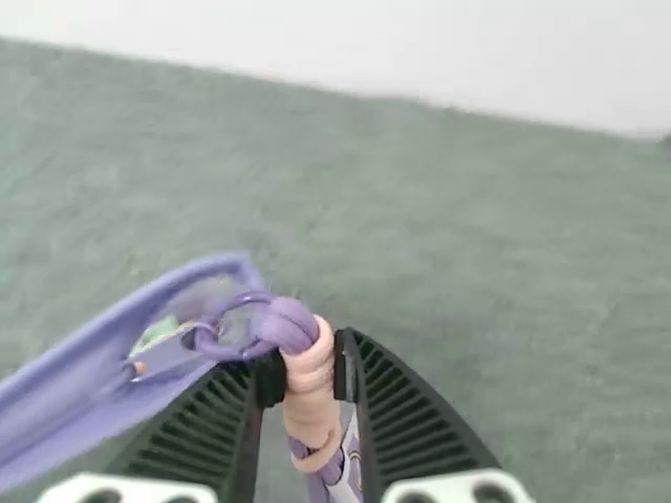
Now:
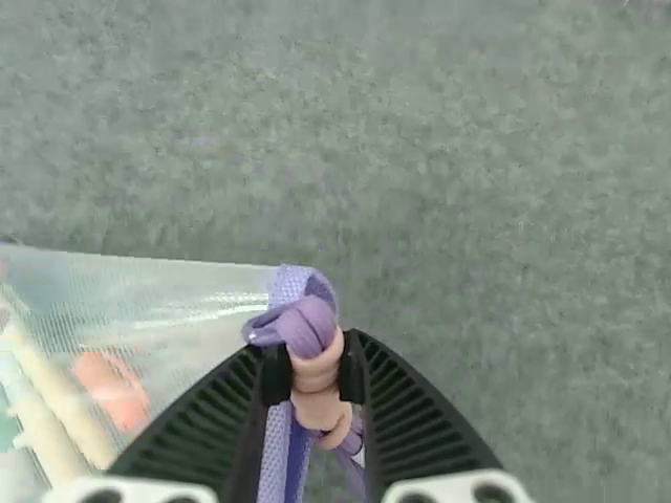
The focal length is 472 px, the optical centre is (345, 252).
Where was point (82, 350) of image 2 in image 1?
hidden
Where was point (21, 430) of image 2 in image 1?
hidden
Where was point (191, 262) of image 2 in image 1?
hidden
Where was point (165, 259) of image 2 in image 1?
hidden
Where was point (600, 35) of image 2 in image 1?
[595, 173]
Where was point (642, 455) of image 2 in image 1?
out of view
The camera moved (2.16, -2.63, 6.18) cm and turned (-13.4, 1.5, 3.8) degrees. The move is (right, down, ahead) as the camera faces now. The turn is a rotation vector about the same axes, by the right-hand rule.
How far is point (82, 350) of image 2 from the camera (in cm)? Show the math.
Match in image 1: hidden, so can't triangulate
Estimated depth ≈ 21.3 cm
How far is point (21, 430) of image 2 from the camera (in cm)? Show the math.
Match in image 1: hidden, so can't triangulate
Estimated depth ≈ 21.4 cm
